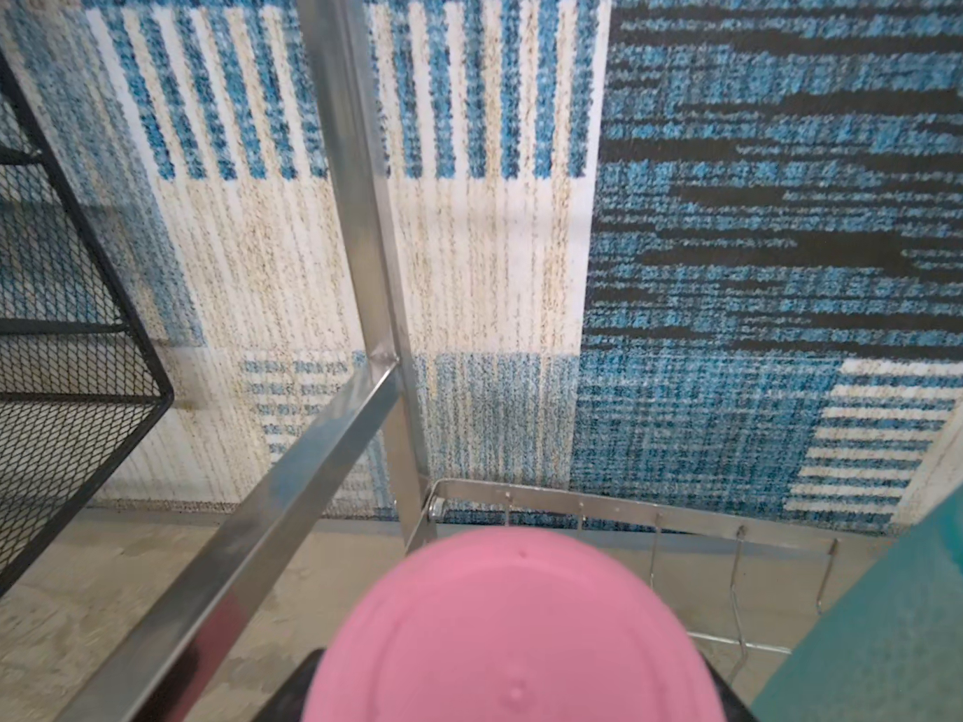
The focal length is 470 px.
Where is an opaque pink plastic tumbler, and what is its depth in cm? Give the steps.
Location: (514, 706)
Edges: (313, 683), (712, 683)
Apparent size = 712 - 313 = 399 px
Actual size ≈ 5.7 cm
Distance = focal length * actual size / apparent size = 470 * 5.7 / 399 = 6.7 cm
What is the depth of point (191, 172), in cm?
22.4
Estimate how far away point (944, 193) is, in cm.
20.9
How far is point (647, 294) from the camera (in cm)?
24.1
